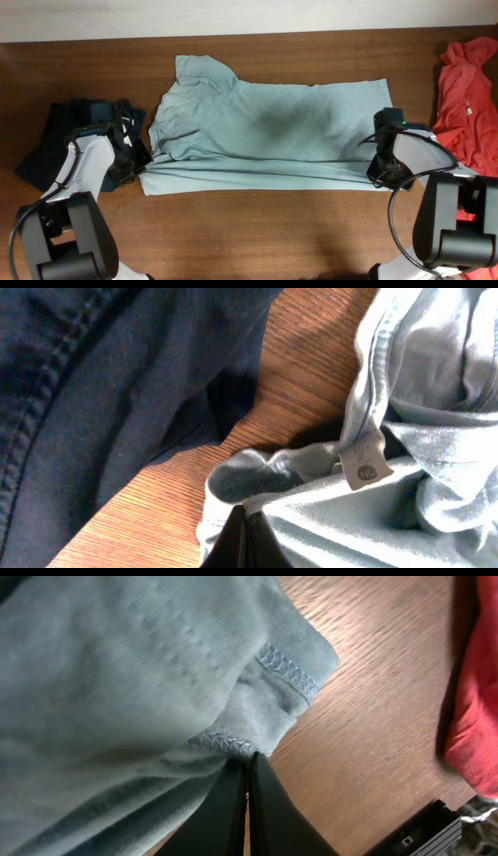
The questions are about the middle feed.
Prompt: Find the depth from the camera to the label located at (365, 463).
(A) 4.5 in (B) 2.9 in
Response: A

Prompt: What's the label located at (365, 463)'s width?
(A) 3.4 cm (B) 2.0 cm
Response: B

